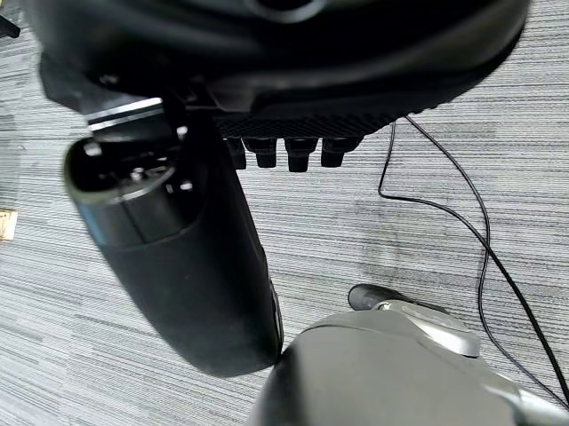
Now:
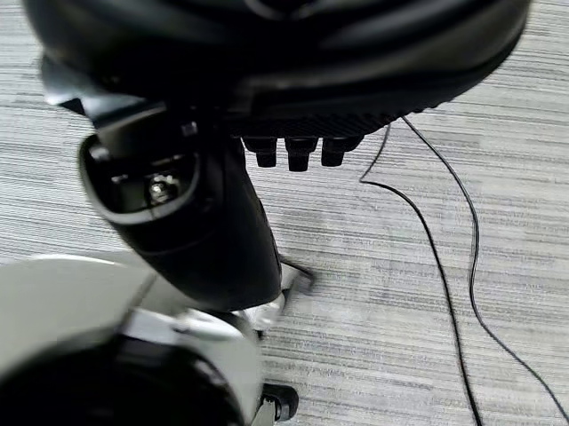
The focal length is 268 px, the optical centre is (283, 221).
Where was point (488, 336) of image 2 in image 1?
[500, 354]
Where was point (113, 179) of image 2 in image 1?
on the gripper
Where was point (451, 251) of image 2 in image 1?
[455, 257]
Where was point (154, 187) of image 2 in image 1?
moved
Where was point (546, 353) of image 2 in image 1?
out of view
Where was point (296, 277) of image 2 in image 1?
hidden
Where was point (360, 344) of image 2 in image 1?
hidden
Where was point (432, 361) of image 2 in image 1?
hidden
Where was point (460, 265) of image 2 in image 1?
[466, 273]
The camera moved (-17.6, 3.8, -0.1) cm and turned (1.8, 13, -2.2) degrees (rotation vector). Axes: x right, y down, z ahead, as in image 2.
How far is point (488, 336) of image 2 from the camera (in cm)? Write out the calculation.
Match in image 1: (500, 354)
Lens distortion: small
Without the rotation = (500, 354) rotated by (-1.8, -13, 2.2) degrees = (412, 352)
Shift in x = 412 - 488 = -76 px
Pixels from centre = 412 - 283 = 129 px
Depth = (focal length · move right - pixels from centre · move ahead) / shift = (268 · (-17.6) - 129 · (-0.1)) / (-76) = (-4716.8 - (-12.9)) / (-76) = -4703.9 / (-76) = 61.9 cm
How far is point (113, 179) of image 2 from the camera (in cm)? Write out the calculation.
Match in image 1: it moves with the camera, so can't triangulate
Depth ≈ 5.9 cm
